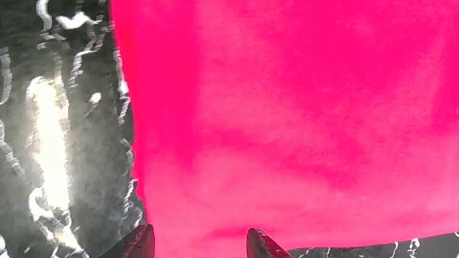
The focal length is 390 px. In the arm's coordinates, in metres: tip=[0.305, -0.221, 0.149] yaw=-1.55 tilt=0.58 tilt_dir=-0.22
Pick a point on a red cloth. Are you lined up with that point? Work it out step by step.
Red cloth: at (316, 86)
Where the gripper would land: (177, 168)
Offset right in the image ≈ 0.087 m
Offset up in the image ≈ 0.052 m
Image right, in the arm's axes = (cos(yaw), sin(yaw)) = (cos(-1.55), sin(-1.55)) = (0.021, -1.000)
Image up, in the arm's axes = (-sin(yaw), cos(yaw)) = (1.000, 0.021)
Move = offset right × image right + offset up × image up = 0.087 × (0.021, -1.000) + 0.052 × (1.000, 0.021) = (0.054, -0.086) m
New position = tip + move = (0.305, -0.221) + (0.054, -0.086) = (0.359, -0.307) m
Length of the move = √(0.054² + (-0.086)²) = 0.102 m
Lined up (within 0.02 m)? 0.102 ≥ 0.02, so no
